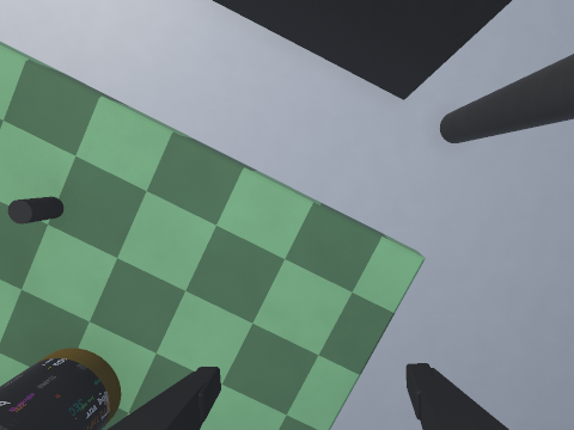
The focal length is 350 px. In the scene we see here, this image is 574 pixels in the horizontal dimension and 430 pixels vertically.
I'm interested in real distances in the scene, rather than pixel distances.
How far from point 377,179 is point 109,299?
84.0 centimetres

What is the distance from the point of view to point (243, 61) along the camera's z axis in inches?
39.59

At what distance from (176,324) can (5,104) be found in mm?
196

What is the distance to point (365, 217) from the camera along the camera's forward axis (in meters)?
1.020

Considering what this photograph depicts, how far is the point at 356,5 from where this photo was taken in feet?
1.943

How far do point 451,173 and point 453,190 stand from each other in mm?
49

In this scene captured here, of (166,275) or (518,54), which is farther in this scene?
(518,54)

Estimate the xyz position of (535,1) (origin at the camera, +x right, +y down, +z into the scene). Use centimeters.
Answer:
(67.0, -57.7, 89.4)

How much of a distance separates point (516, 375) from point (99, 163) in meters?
1.250

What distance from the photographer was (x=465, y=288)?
1011mm

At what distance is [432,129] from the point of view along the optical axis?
96.6 cm

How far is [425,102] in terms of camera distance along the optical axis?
3.149 ft

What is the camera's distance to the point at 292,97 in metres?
1.002

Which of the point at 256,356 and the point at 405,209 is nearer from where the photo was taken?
the point at 256,356

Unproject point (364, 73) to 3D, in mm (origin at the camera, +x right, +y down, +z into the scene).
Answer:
(205, -376, 921)

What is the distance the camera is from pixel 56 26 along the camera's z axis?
1055 millimetres

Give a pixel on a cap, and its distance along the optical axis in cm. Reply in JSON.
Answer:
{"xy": [35, 209], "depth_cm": 24.9}
